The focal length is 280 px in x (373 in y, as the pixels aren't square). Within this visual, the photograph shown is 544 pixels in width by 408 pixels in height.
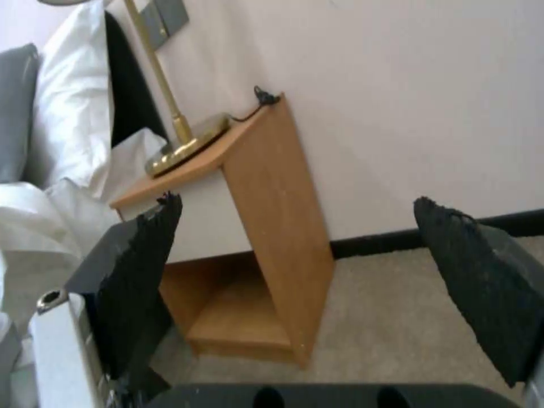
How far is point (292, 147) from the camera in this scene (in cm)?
77.6

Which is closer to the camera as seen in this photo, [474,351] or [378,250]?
[474,351]

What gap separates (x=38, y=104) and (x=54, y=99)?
49 mm

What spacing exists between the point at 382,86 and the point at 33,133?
95.9 centimetres

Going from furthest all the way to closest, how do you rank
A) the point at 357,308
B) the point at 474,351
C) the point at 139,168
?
the point at 139,168 → the point at 357,308 → the point at 474,351

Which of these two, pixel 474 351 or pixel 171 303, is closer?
pixel 474 351

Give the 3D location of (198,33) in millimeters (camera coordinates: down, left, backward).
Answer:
(-377, 218, -812)

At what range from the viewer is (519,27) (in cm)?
52.3

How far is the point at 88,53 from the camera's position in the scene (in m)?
0.843

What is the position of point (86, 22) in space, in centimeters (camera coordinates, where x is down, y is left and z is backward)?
(-41.5, 56.4, -83.7)

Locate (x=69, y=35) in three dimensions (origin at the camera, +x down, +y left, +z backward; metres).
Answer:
(-0.372, 0.597, -0.809)

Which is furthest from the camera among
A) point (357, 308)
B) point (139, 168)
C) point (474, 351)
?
point (139, 168)

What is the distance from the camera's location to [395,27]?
0.608m

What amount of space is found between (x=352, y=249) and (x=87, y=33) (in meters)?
0.963

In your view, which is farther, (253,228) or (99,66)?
(99,66)

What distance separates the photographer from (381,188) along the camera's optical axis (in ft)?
2.543

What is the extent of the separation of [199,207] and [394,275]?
529 millimetres

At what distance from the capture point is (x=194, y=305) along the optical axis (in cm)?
88.9

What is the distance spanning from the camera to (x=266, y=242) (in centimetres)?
62.3

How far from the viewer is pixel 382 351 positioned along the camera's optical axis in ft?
2.035

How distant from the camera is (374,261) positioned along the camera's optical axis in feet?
2.677

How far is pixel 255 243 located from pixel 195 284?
401 millimetres

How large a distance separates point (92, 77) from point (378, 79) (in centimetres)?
82.5
